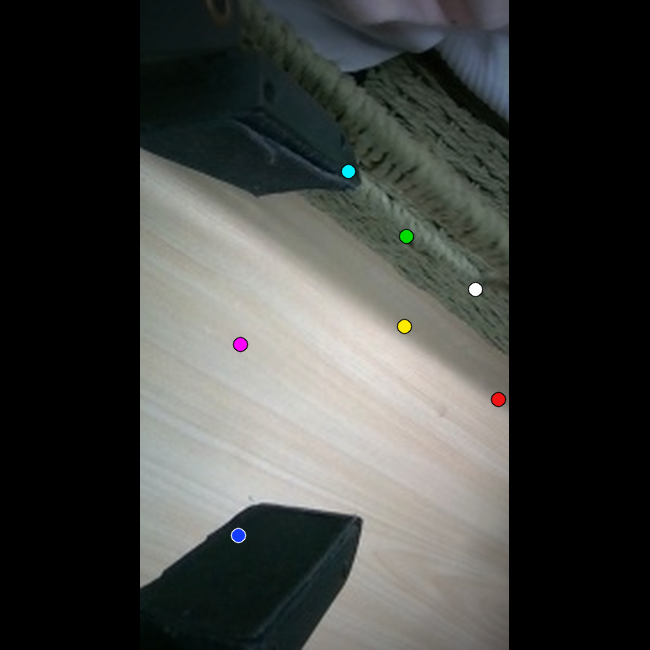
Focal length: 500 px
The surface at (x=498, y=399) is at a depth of 257 mm.
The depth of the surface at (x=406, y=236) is 156 mm.
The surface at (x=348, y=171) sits 89 mm from the camera.
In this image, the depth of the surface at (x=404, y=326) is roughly 235 mm.
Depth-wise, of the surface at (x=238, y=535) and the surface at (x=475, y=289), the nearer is the surface at (x=238, y=535).
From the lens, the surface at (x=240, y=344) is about 220 mm away.
